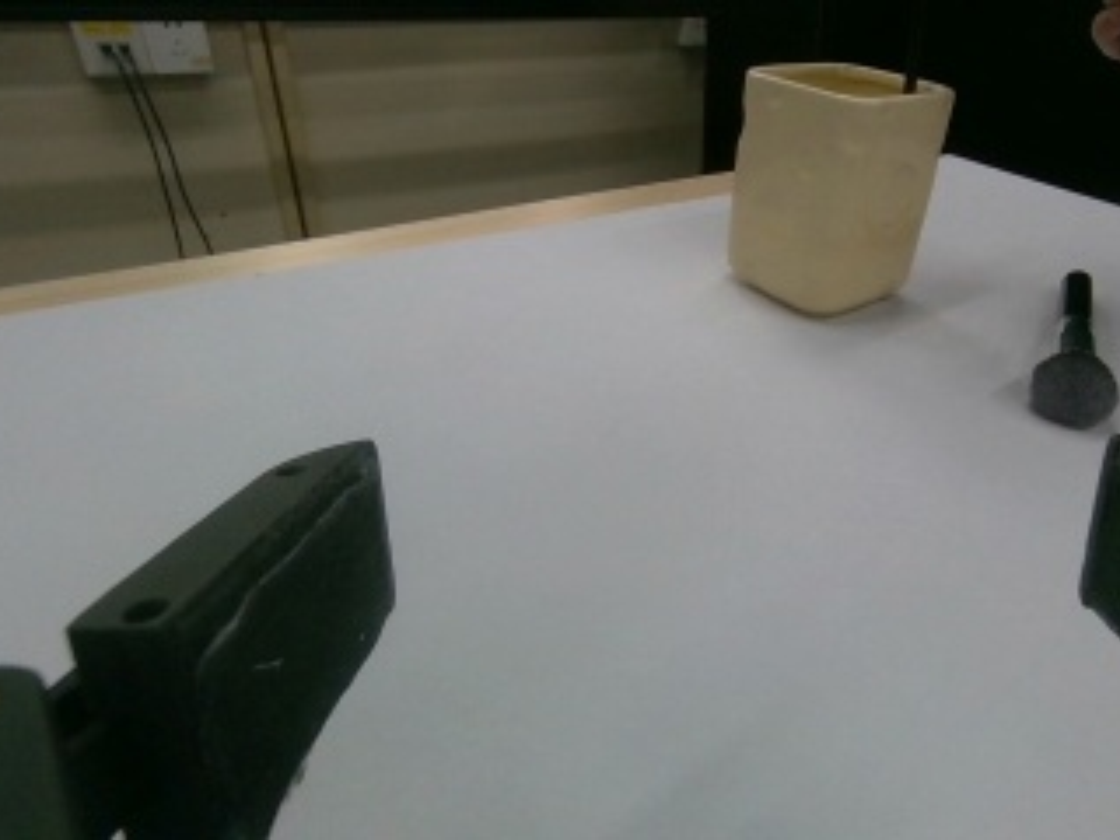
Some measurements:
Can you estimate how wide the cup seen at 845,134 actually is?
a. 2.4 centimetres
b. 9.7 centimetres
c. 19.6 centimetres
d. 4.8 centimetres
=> b.
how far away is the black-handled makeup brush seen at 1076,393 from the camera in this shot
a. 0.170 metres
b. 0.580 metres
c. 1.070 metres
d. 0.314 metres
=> d.
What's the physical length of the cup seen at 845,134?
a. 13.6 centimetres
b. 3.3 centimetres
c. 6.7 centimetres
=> a.
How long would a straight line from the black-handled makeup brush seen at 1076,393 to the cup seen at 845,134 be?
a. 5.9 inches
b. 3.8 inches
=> a.
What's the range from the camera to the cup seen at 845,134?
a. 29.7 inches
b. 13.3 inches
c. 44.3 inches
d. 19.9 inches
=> b.
